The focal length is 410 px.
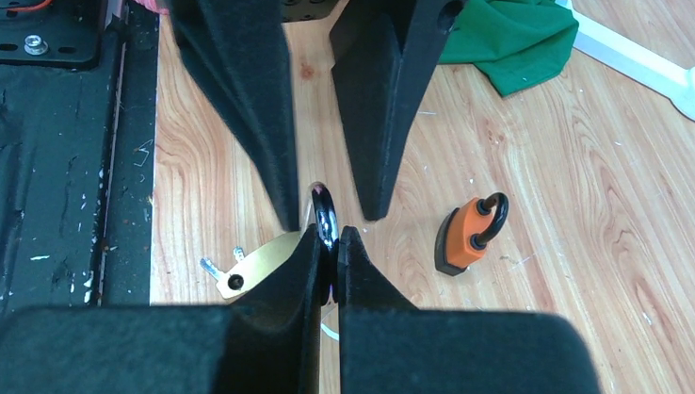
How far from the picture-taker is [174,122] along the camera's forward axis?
290 millimetres

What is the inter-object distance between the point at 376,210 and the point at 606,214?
288 mm

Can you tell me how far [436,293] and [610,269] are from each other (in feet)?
0.51

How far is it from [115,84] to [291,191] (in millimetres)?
239

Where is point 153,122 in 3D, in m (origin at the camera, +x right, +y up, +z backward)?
(-0.142, 0.055, -0.293)

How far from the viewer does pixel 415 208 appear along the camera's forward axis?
1.000ft

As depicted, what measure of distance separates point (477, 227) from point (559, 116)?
0.20m

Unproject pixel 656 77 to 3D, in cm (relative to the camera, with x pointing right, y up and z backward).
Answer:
(32.9, 12.7, -41.8)

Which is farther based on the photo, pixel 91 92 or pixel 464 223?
pixel 91 92

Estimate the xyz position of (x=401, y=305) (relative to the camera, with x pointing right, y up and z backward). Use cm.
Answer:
(1.1, -2.1, -7.9)

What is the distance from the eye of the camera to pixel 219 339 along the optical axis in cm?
3.4

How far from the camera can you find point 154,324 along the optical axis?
33 mm

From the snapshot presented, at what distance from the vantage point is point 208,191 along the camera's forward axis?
10.82 inches

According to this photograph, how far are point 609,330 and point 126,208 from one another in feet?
1.17

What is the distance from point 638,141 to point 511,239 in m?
0.20

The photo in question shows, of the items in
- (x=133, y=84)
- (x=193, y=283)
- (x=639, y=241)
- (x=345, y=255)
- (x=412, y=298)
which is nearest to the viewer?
(x=345, y=255)

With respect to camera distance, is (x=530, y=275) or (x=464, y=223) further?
(x=530, y=275)

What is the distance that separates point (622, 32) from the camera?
46.4 centimetres

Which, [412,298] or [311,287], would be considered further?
[412,298]

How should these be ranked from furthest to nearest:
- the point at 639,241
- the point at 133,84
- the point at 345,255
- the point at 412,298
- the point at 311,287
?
the point at 639,241 > the point at 133,84 > the point at 412,298 > the point at 345,255 > the point at 311,287

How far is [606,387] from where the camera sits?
28.1 cm

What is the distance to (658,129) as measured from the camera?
0.41m

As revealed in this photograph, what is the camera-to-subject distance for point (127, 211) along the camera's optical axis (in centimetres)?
27.0
